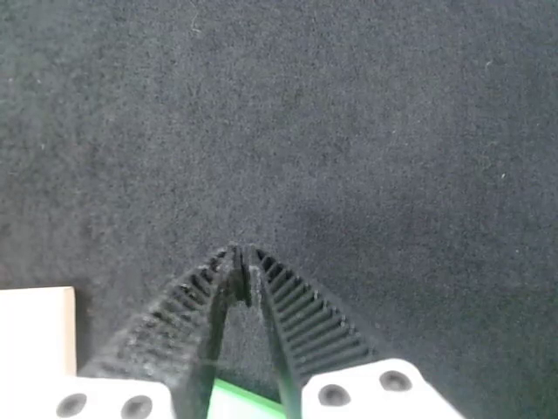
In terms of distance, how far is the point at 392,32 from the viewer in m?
0.166

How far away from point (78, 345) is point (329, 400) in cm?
12.0

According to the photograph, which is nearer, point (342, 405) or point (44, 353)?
point (342, 405)

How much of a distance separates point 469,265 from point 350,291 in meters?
0.048

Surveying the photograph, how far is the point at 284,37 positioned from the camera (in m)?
0.166

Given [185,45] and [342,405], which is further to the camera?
[185,45]

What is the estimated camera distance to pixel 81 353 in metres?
0.155

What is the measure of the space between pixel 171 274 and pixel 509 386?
0.139 m

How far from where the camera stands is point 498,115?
163 millimetres

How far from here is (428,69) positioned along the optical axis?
16.5cm

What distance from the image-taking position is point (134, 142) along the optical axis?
0.534 ft

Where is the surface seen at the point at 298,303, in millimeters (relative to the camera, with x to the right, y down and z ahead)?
(6, 26, 101)

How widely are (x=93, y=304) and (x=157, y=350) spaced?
3.40 inches

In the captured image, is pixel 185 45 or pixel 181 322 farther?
pixel 185 45

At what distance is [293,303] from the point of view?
0.336ft

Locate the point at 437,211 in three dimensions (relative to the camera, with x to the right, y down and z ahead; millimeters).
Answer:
(66, 3, 159)

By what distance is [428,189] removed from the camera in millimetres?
160

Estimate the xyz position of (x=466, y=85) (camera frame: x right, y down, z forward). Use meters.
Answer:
(0.080, -0.049, 0.164)

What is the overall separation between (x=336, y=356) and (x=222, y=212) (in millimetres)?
88

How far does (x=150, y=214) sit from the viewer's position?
160 mm
